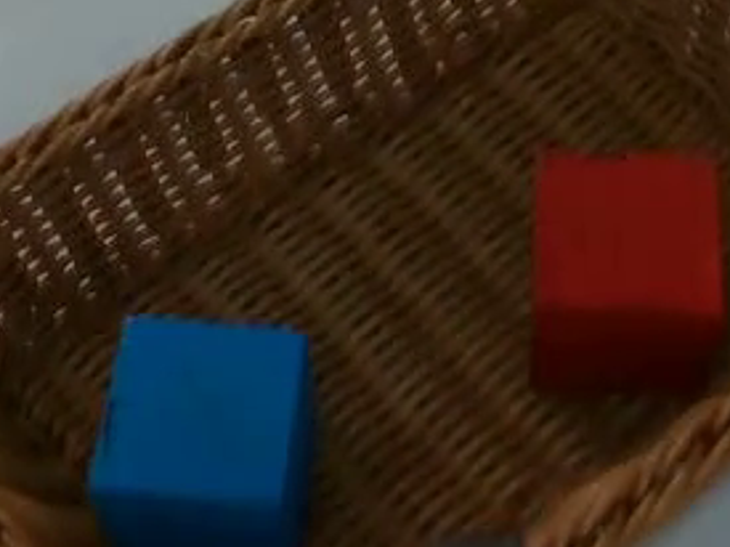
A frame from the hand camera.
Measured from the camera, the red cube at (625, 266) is 42.8 centimeters away.
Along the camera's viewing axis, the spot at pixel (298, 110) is 50.0 centimeters out.
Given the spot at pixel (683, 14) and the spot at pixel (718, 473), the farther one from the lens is the spot at pixel (683, 14).
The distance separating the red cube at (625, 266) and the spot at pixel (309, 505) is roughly 11.0 centimeters.
